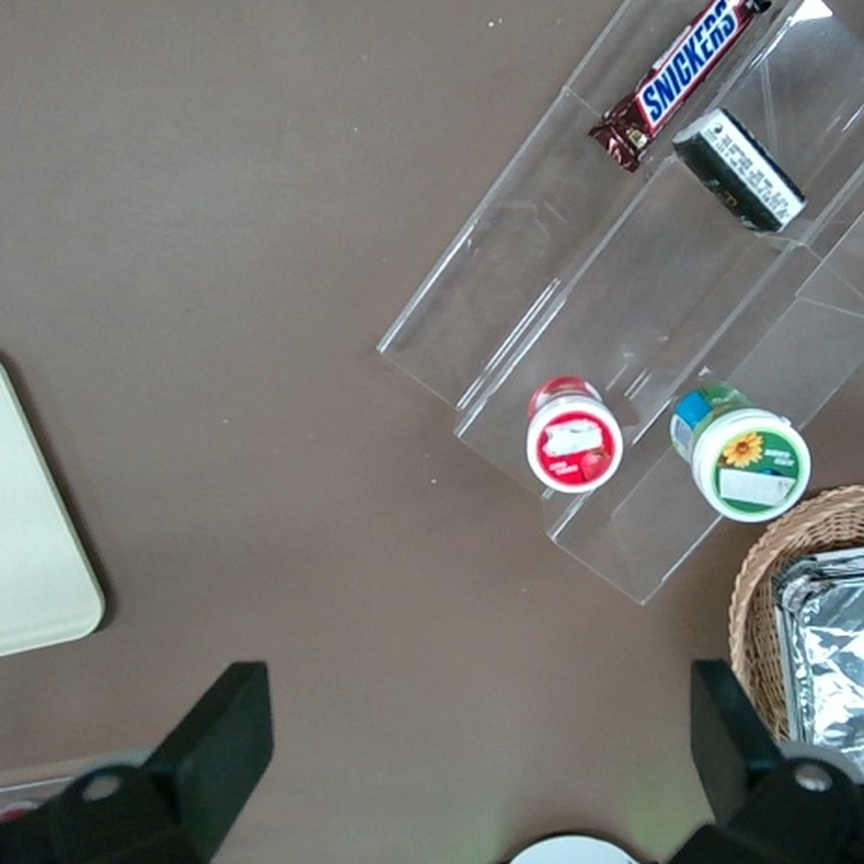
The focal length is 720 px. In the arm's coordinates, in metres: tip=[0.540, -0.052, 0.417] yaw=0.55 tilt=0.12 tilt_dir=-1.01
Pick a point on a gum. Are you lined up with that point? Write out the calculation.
Gum: at (740, 461)
Where the gripper would land: (517, 357)
Gap right in the picture ≈ 0.111 m
Gap up in the picture ≈ -0.016 m
Picture right, in the arm's axes = (cos(yaw), sin(yaw)) = (cos(0.55), sin(0.55)) = (0.853, 0.523)
Picture up, in the arm's axes = (-sin(yaw), cos(yaw)) = (-0.523, 0.853)
Move = gap right × picture right + gap up × picture up = 0.111 × (0.853, 0.523) + (-0.016) × (-0.523, 0.853) = (0.103, 0.044) m
Target = tip + move = (0.540, -0.052) + (0.103, 0.044) = (0.643, -0.008) m
Length of the move = √(0.103² + 0.044²) = 0.112 m
Lined up (within 0.02 m)? 0.112 ≥ 0.02, so no
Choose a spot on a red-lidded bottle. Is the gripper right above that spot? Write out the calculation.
Red-lidded bottle: at (569, 439)
Where the gripper would land: (517, 357)
Gap right in the picture ≈ 0.031 m
Gap up in the picture ≈ -0.020 m
Picture right, in the arm's axes = (cos(yaw), sin(yaw)) = (cos(0.55), sin(0.55)) = (0.853, 0.523)
Picture up, in the arm's axes = (-sin(yaw), cos(yaw)) = (-0.523, 0.853)
Move = gap right × picture right + gap up × picture up = 0.031 × (0.853, 0.523) + (-0.020) × (-0.523, 0.853) = (0.037, -0.001) m
Target = tip + move = (0.540, -0.052) + (0.037, -0.001) = (0.577, -0.053) m
Length of the move = √(0.037² + (-0.001)²) = 0.037 m
Lined up (within 0.02 m)? 0.037 ≥ 0.02, so no
